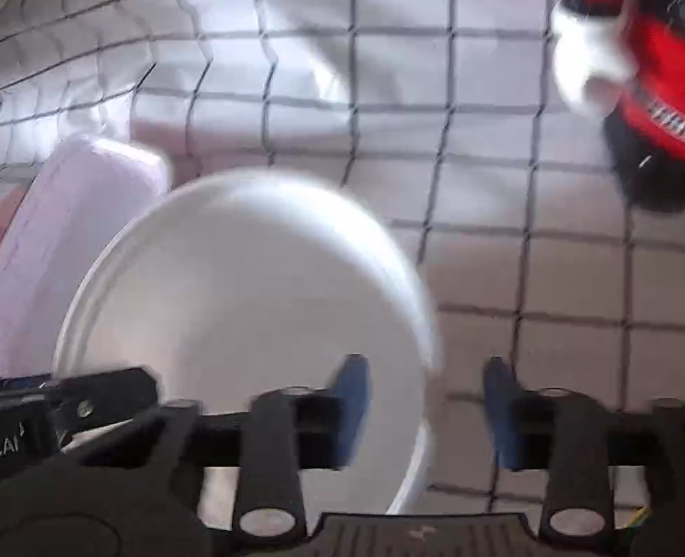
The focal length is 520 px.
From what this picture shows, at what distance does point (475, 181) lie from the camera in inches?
9.86

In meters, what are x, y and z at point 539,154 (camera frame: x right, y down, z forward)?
(0.097, -0.061, 0.245)

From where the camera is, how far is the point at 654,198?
21.0 centimetres

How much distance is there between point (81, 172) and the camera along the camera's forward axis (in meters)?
0.31

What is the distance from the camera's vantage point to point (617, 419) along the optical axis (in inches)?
3.08

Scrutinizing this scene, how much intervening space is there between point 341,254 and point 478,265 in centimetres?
8.7

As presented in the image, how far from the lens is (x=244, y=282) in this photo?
0.644ft

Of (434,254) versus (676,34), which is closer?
(676,34)

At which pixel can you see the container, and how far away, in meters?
(56, 219), 0.308 meters

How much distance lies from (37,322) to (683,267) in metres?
0.36

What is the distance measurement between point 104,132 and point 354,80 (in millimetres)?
160

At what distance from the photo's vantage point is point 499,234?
23.6 cm

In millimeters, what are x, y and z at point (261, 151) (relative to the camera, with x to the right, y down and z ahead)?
(-47, -70, 289)

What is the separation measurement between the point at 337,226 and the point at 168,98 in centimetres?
18.0

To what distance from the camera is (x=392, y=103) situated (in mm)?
252

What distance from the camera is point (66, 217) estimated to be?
1.027ft

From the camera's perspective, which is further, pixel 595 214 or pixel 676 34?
pixel 595 214

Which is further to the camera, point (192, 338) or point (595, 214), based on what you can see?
point (595, 214)
